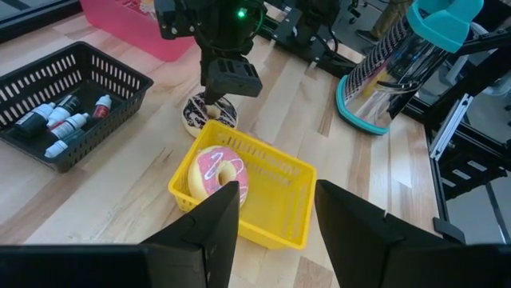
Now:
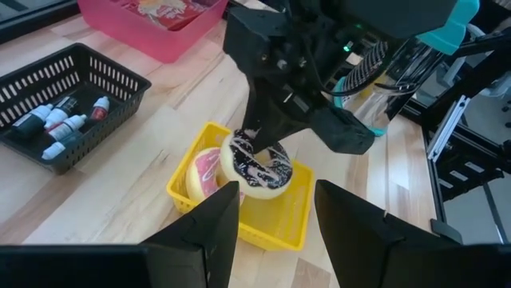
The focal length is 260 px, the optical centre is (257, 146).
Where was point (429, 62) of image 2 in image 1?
[431, 60]
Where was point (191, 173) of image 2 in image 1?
[193, 171]
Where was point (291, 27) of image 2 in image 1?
moved
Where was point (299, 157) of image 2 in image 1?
[301, 155]
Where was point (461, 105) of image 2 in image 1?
[464, 103]
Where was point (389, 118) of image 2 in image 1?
[391, 117]
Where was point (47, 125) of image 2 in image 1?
[50, 123]
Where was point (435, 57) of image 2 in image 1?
[437, 56]
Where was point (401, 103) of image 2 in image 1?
[403, 102]
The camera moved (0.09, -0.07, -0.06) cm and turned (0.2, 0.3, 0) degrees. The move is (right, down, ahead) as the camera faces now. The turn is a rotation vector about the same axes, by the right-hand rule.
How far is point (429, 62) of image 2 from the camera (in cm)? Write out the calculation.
In image 1: (431, 60)
Lens distortion: small
With the camera's turn undone = (431, 60) rotated by (-0.2, -0.3, 0) degrees = (429, 61)
Shift in y = 61 − 62 = -1 px, too small to triangulate
Estimated depth ≈ 41.4 cm
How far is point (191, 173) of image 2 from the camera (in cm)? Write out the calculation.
In image 1: (193, 171)
Lens distortion: small
With the camera's turn undone = (193, 171) rotated by (-0.2, -0.3, 0) degrees = (192, 172)
Shift in x = 192 − 191 = 1 px, too small to triangulate
Estimated depth ≈ 27.9 cm
